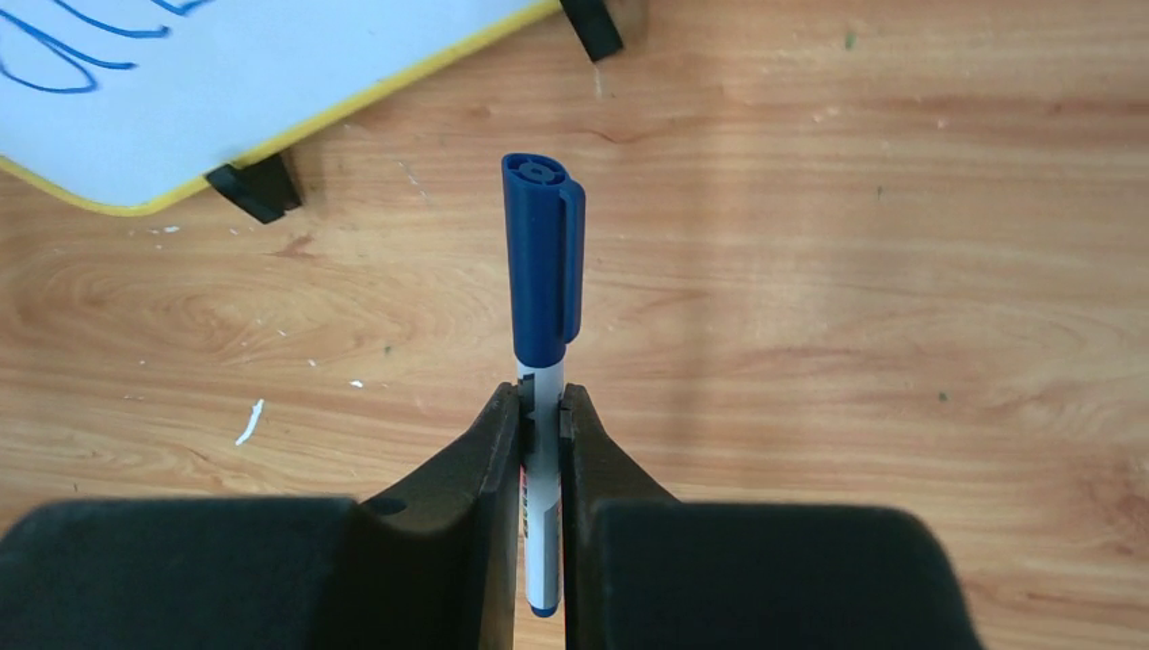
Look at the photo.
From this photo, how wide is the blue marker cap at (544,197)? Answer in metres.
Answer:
0.013
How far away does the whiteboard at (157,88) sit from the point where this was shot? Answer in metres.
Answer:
0.208
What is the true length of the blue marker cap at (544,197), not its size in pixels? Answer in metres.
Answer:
0.042
